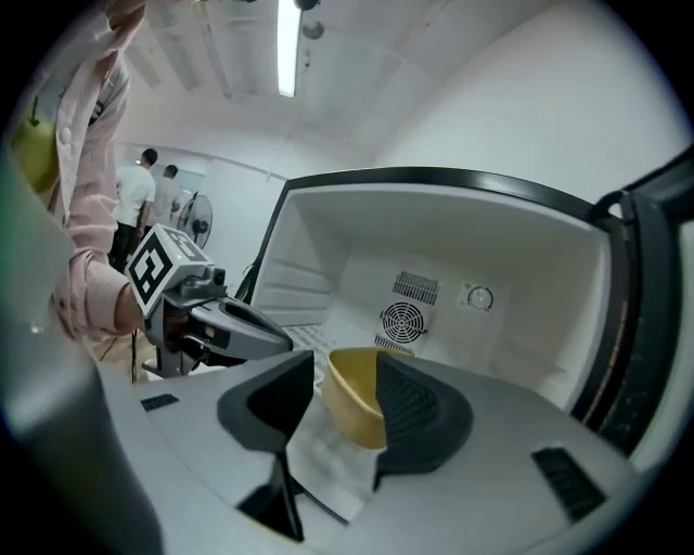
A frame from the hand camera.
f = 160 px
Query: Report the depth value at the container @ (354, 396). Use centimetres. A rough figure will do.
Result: Looks like 12 centimeters.
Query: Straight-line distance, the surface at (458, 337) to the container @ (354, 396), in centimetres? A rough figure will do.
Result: Around 24 centimeters.
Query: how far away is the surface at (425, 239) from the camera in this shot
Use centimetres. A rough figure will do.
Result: Around 23 centimeters.
